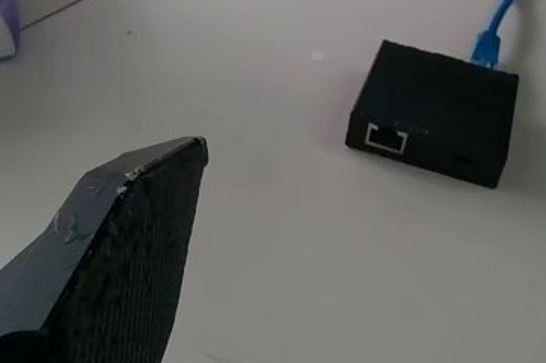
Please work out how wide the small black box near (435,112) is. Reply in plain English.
It's about 54 mm across.
